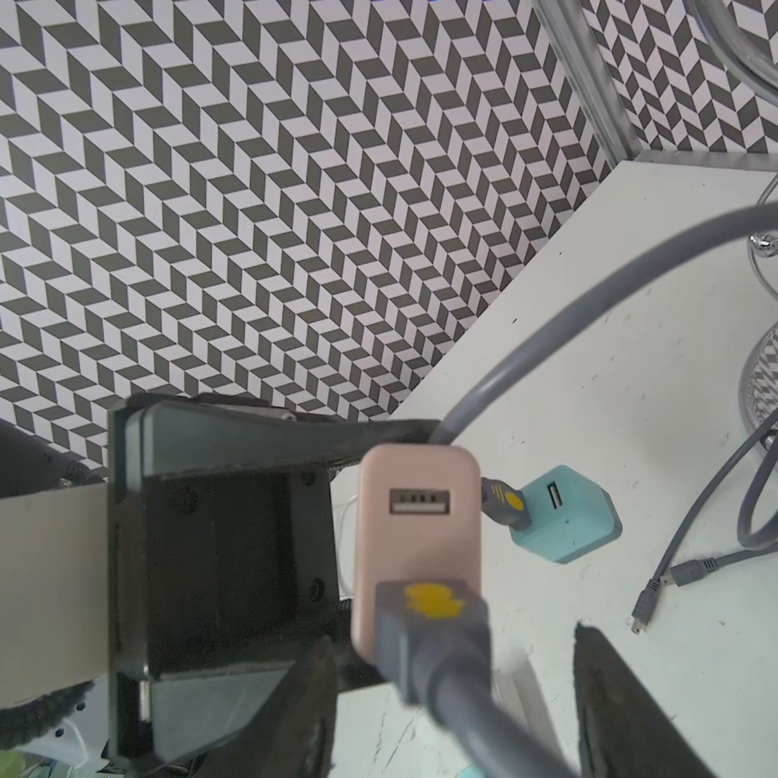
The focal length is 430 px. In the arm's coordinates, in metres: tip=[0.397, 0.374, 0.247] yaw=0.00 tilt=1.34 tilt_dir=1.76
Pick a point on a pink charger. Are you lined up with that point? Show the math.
Pink charger: at (414, 519)
Where the gripper would land if lowered vertically: (419, 650)
Error right in the picture ≈ 0.013 m
Error up in the picture ≈ 0.016 m
Picture right, in the arm's axes = (cos(yaw), sin(yaw)) = (cos(0.00), sin(0.00)) = (1.000, 0.000)
Picture up, in the arm's axes = (-sin(yaw), cos(yaw)) = (0.000, 1.000)
Move = error right × picture right + error up × picture up = 0.013 × (1.000, 0.000) + 0.016 × (0.000, 1.000) = (0.013, 0.016) m
New position = tip + move = (0.397, 0.374) + (0.013, 0.016) = (0.410, 0.390) m
Distance to move = √(0.013² + 0.016²) = 0.021 m
Lined up (within 0.02 m)? 0.021 ≥ 0.02, so no
